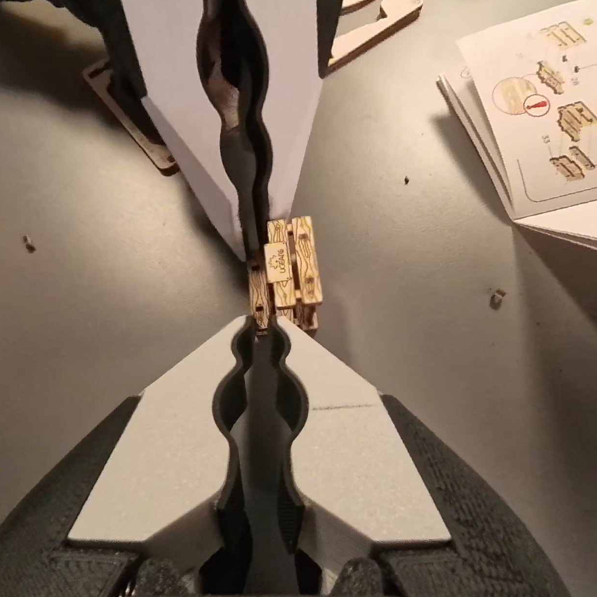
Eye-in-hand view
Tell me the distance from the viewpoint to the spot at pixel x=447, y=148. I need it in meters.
I'd estimate 0.200 meters.
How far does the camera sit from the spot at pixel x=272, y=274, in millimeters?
Estimated at 141 millimeters.
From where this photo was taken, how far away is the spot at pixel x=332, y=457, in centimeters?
7.6 centimeters.
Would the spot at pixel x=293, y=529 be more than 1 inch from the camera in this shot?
Yes
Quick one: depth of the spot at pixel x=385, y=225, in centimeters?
18.1 centimeters from the camera.
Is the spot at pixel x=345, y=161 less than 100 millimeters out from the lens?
No
